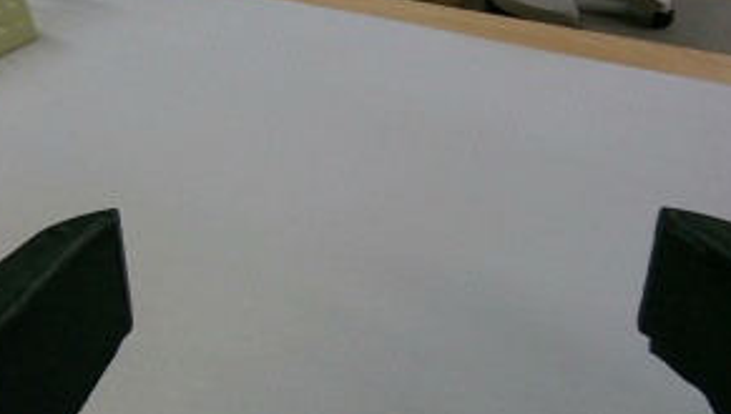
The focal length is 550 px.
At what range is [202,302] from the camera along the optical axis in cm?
23.9

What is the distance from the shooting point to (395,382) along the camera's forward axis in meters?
0.211

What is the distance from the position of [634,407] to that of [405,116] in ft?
0.679

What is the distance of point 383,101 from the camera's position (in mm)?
362

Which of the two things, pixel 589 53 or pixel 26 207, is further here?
pixel 589 53

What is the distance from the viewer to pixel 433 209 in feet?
0.929

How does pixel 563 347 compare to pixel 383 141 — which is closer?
pixel 563 347

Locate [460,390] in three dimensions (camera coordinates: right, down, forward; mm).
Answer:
(35, 69, 209)

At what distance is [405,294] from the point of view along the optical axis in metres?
0.243

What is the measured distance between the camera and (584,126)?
33.9 centimetres

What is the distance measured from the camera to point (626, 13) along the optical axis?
5.974ft

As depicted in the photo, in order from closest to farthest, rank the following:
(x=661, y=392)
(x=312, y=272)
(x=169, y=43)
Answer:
(x=661, y=392)
(x=312, y=272)
(x=169, y=43)

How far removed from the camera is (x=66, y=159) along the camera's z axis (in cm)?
31.8

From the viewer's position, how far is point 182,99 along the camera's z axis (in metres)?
0.367

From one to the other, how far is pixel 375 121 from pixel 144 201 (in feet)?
0.480

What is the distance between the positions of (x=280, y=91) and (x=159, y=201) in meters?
0.126

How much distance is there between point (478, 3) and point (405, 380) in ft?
6.179

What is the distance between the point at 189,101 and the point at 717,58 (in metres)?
0.407

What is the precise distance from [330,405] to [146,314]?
0.091 metres

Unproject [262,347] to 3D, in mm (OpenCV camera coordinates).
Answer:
(-42, 57, 222)

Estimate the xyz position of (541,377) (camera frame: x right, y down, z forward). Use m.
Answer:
(0.066, 0.065, 0.213)

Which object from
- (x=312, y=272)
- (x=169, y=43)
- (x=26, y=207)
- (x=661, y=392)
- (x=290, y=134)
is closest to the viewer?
(x=661, y=392)

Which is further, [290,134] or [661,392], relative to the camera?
[290,134]
